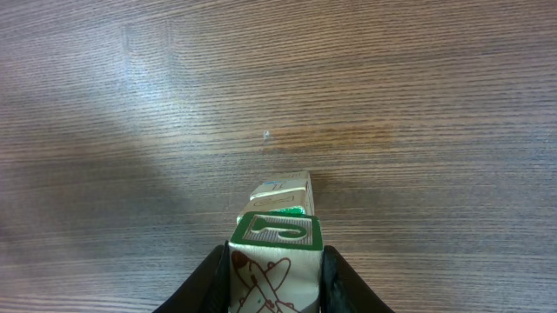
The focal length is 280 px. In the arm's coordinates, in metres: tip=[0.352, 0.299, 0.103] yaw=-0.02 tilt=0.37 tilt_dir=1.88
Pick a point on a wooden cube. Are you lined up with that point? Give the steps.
Wooden cube: pixel (275, 244)
Going straight down, the gripper lands at: (275, 259)
Error right in the picture ≈ 0.000 m
Error up in the picture ≈ 0.007 m
Picture right, in the arm's axes = (cos(yaw), sin(yaw)) = (cos(-0.02), sin(-0.02)) = (1.000, -0.020)
Picture up, in the arm's axes = (-sin(yaw), cos(yaw)) = (0.020, 1.000)
Move = error right · picture right + error up · picture up = 0.000 · (1.000, -0.020) + 0.007 · (0.020, 1.000) = (0.000, 0.007) m
Target = tip + move = (0.352, 0.299) + (0.000, 0.007) = (0.352, 0.306) m
Distance to move = √(0.000² + 0.007²) = 0.007 m
Lined up (within 0.02 m)? 0.007 < 0.02, so yes
